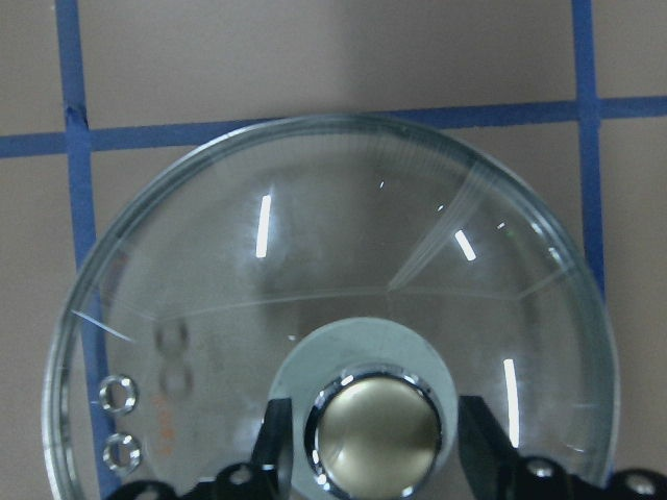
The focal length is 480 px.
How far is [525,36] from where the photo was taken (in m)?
0.225

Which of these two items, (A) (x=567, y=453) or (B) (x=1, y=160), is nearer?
(B) (x=1, y=160)

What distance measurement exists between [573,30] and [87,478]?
0.307 meters

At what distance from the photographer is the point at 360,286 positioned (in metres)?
0.224

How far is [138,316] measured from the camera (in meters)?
0.218

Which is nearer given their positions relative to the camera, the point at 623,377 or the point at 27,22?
the point at 27,22

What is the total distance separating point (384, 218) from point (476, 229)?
0.145 ft

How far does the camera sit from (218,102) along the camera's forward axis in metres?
0.217

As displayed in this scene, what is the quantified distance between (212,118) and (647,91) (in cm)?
20.6

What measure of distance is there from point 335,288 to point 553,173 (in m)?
0.117

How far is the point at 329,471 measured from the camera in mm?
158

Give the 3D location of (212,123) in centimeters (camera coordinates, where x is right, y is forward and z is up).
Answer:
(-5.7, 21.8, 5.7)

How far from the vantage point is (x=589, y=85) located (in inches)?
8.95

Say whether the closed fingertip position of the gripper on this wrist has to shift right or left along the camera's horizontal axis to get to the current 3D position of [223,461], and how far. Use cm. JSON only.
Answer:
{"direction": "left", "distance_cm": 6.5}

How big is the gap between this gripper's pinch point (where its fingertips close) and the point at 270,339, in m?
0.077

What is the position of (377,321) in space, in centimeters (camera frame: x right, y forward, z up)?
(1.6, 19.4, -2.9)

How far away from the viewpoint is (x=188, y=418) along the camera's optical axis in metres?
0.222

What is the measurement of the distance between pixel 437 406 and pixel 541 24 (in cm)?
18.1

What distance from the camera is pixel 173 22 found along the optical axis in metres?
0.215

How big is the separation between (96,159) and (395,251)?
14.1 centimetres

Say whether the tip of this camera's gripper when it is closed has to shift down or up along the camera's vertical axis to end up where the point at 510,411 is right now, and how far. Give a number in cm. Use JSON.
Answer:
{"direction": "down", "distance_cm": 2.0}

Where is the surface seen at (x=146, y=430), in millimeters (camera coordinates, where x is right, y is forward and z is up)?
(-88, 221, -83)

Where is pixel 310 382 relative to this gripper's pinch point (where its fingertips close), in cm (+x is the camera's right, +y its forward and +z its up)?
(-2.2, 1.3, 1.0)

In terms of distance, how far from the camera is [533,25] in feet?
0.737
